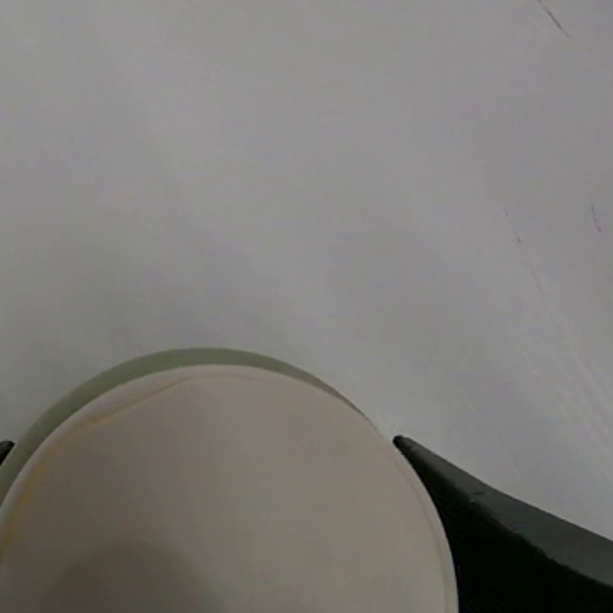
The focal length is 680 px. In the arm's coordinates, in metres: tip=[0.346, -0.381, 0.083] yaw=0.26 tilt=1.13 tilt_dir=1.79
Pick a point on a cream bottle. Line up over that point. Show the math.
Cream bottle: at (214, 580)
Going straight down, the gripper lands at: (202, 457)
Gap right in the picture ≈ -0.003 m
Gap up in the picture ≈ -0.023 m
Picture right, in the arm's axes = (cos(yaw), sin(yaw)) = (cos(0.26), sin(0.26)) = (0.966, 0.257)
Picture up, in the arm's axes = (-sin(yaw), cos(yaw)) = (-0.257, 0.966)
Move = gap right × picture right + gap up × picture up = -0.003 × (0.966, 0.257) + (-0.023) × (-0.257, 0.966) = (0.003, -0.023) m
New position = tip + move = (0.346, -0.381) + (0.003, -0.023) = (0.349, -0.404) m
Distance to move = √(0.003² + (-0.023)²) = 0.023 m
Lined up already (within 0.02 m)? 0.023 ≥ 0.02, so no
